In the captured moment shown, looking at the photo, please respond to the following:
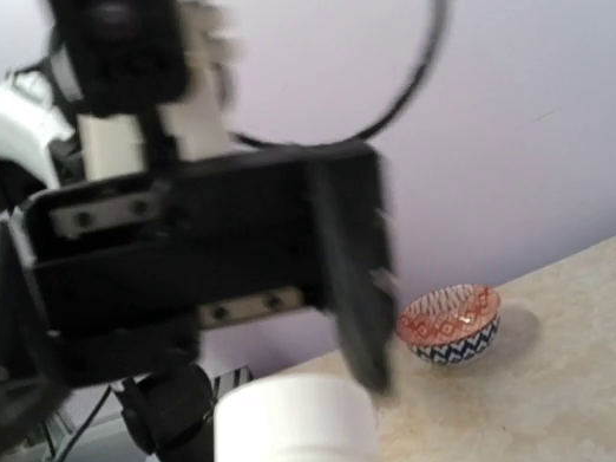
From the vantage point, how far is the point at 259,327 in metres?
0.811

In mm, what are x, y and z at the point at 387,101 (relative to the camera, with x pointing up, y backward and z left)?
(161, -735, -99)

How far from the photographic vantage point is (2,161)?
48.7cm

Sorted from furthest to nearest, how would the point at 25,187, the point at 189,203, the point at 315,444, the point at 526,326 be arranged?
the point at 526,326, the point at 25,187, the point at 189,203, the point at 315,444

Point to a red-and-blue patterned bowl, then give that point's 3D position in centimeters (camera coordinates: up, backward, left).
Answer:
[451, 321], at (-10.5, -68.7, -16.7)

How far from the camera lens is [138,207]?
0.199 meters

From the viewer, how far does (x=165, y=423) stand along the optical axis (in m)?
0.536

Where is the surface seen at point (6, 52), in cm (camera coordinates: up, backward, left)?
(21.9, -67.2, 36.8)

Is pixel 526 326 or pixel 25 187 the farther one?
pixel 526 326

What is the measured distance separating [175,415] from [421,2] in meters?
0.546

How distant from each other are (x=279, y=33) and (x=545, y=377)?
48.4 cm

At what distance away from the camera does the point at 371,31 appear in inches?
27.91

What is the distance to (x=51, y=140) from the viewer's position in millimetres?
349

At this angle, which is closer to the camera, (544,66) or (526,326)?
(526,326)

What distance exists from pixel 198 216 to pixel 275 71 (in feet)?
1.826

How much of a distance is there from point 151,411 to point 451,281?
451mm

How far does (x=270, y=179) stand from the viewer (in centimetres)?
19.0

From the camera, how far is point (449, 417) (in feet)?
1.854
